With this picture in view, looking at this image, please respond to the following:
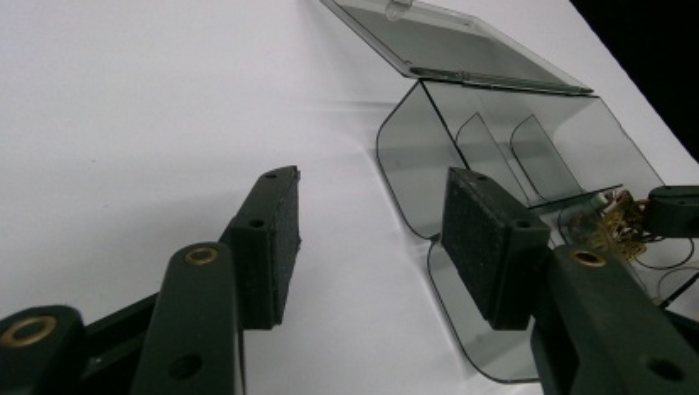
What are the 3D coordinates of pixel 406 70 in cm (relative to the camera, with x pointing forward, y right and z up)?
(15.9, 2.4, 5.5)

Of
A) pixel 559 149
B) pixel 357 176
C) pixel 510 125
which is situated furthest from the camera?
pixel 559 149

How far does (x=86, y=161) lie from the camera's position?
0.392 feet

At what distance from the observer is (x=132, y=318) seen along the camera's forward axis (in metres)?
0.063

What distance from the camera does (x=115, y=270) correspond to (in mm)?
109

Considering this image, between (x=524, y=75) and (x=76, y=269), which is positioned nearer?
(x=76, y=269)

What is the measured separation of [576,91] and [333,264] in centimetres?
20.2

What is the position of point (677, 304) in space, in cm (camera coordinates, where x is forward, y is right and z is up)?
(26.2, 23.5, -7.7)

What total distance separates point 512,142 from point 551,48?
0.228 m

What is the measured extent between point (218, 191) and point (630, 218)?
233 millimetres

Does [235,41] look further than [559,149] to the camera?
No

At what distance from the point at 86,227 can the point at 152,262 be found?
22mm

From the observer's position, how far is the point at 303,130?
0.171 metres

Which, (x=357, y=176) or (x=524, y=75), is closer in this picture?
(x=357, y=176)

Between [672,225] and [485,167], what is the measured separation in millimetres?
105

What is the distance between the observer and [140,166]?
0.127m

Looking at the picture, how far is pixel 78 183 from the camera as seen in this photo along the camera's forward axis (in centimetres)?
11.5

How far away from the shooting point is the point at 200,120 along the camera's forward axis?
0.483 feet

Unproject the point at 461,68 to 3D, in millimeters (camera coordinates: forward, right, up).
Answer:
(183, 56, 64)

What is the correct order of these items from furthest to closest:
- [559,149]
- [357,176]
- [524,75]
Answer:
[559,149], [524,75], [357,176]

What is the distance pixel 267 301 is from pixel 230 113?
10.6cm

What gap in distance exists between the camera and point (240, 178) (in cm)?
14.4

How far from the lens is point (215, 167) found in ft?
0.462
